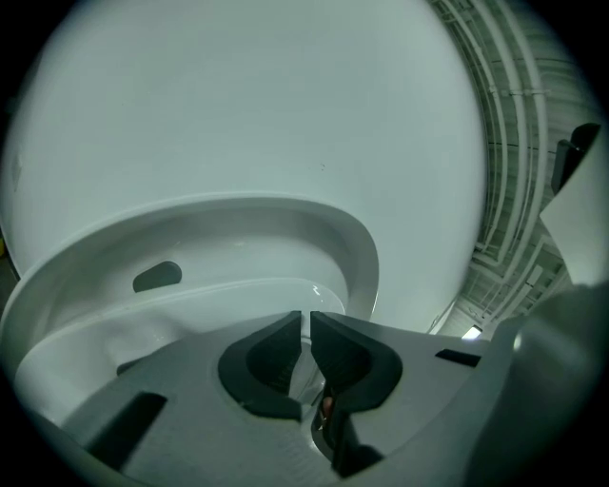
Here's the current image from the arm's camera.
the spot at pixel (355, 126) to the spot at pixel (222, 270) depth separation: 3.0 centimeters.
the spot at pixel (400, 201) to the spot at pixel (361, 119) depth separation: 6.5 centimeters.
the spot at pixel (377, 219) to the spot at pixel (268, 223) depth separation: 6.3 centimeters.
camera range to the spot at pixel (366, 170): 16.1 centimeters.
